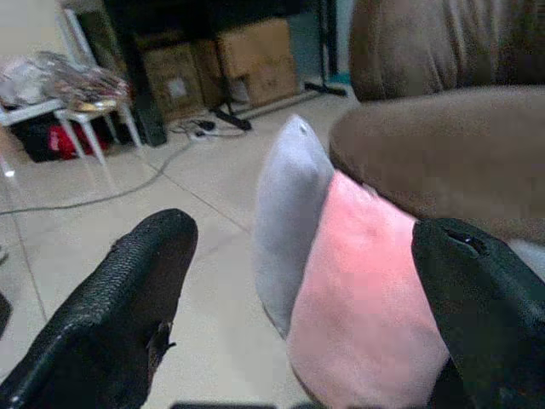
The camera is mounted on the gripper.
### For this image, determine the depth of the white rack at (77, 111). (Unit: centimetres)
about 152.2 centimetres

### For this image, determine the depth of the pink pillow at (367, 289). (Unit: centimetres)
about 44.7 centimetres

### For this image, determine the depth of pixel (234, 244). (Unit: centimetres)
about 102.2 centimetres

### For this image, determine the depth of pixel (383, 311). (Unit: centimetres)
about 42.7 centimetres

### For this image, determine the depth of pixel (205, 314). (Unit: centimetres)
about 82.0 centimetres

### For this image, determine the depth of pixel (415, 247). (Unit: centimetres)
about 10.5 centimetres

